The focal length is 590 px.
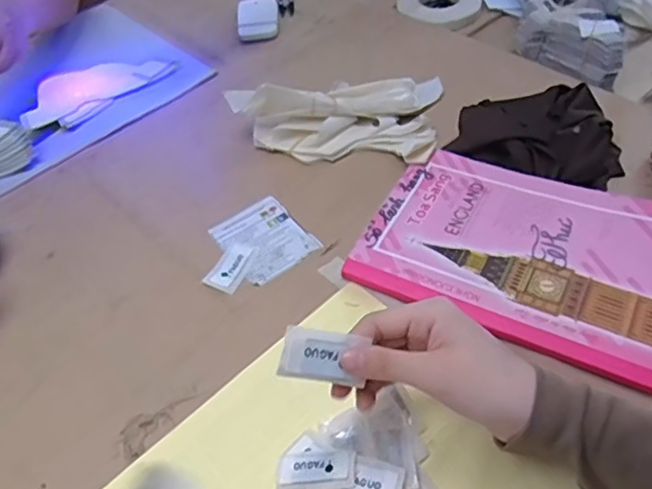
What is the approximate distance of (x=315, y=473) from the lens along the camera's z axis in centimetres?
39.1

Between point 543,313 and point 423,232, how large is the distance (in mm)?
120

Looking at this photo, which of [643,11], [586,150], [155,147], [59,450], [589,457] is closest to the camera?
[589,457]

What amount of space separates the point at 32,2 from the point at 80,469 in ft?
1.81

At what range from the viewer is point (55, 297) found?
52.1cm

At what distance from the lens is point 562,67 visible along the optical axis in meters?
0.70

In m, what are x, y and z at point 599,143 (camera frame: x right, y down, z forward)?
(0.250, -0.092, 0.543)

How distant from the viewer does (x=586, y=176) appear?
54.6 centimetres

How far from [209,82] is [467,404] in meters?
0.53

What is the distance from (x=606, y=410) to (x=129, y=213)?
45.4 centimetres

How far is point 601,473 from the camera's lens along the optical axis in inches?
13.39

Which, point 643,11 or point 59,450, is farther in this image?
point 643,11

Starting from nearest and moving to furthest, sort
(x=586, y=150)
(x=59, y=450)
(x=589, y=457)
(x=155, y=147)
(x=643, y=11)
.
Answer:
(x=589, y=457) → (x=59, y=450) → (x=586, y=150) → (x=155, y=147) → (x=643, y=11)

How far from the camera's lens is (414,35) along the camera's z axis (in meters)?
0.77

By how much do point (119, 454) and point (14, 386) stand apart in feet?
0.38

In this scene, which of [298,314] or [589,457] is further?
[298,314]

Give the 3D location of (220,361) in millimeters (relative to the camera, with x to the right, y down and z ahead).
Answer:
(-84, 93, 470)

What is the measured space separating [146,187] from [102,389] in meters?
0.23

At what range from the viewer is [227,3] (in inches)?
33.06

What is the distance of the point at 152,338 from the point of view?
19.23 inches

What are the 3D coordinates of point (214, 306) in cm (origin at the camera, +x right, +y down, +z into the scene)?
(-9.5, 5.3, 50.3)

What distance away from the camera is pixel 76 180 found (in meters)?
0.63

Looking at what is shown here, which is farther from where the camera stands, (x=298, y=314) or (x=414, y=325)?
(x=298, y=314)
